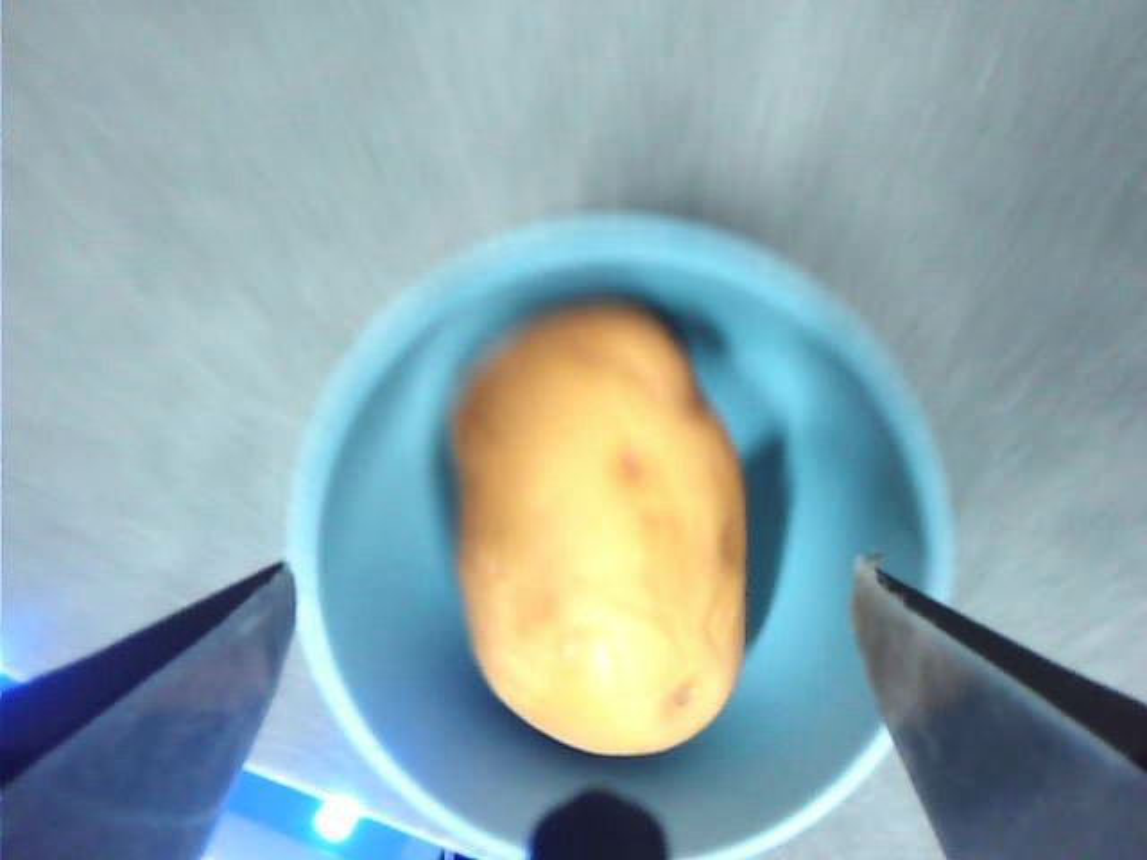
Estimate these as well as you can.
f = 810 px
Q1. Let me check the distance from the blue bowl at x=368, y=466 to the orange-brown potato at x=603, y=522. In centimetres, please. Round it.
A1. 6 centimetres

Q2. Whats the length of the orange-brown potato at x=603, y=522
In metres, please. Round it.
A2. 0.09 metres

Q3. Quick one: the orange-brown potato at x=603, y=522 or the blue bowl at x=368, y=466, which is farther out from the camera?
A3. The blue bowl

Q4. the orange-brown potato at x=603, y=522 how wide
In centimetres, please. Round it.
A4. 6 centimetres

